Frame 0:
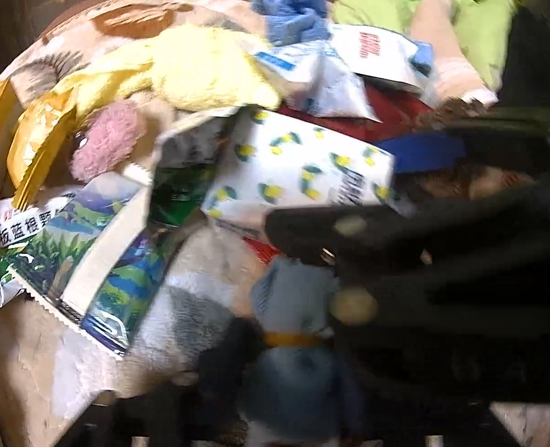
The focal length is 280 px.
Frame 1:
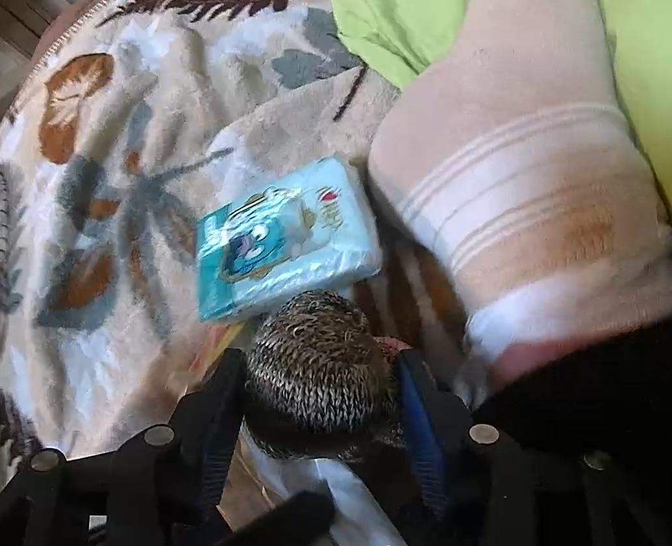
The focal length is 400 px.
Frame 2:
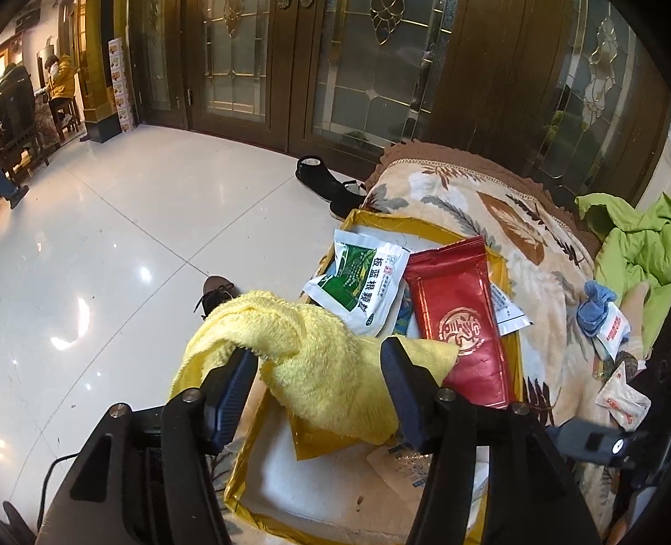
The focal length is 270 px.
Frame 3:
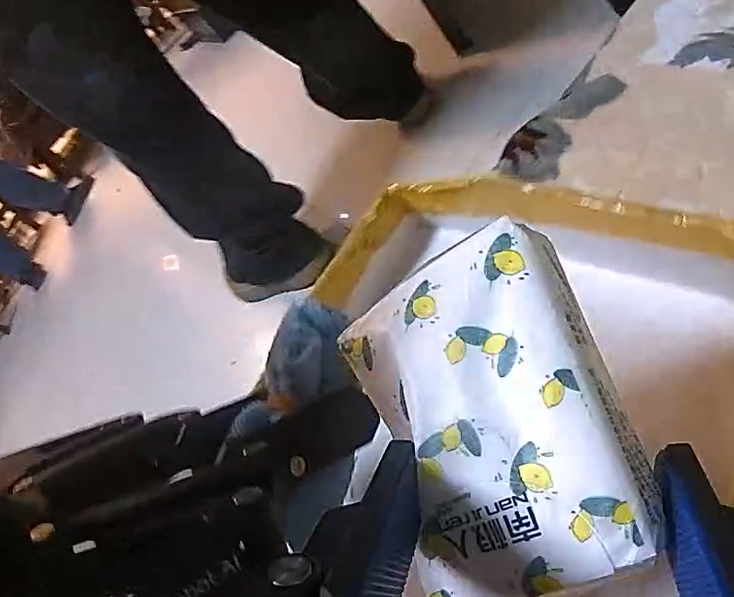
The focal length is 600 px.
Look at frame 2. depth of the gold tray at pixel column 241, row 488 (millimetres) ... 116
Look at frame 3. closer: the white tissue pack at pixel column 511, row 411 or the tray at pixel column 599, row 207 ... white tissue pack
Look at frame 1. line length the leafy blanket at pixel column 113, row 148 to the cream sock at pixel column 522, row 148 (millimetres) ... 233
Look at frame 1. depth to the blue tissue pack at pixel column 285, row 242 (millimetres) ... 152
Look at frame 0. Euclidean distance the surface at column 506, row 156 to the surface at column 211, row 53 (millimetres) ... 152
